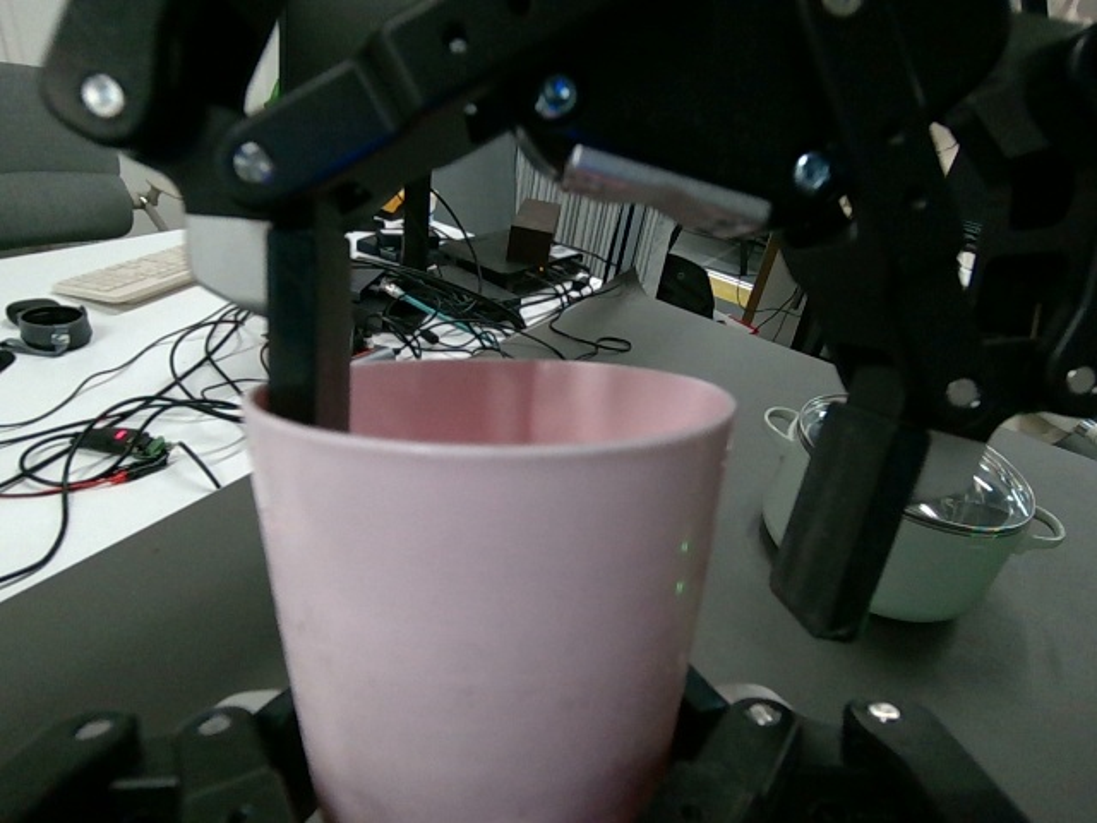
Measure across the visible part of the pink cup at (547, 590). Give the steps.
Actual size ~ 6.1 cm
Edge pixels: (273, 590), (701, 590)
Size in the image = 701 - 273 = 428 px
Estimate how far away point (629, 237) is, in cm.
131.9
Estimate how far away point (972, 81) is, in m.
0.11
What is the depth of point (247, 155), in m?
0.08
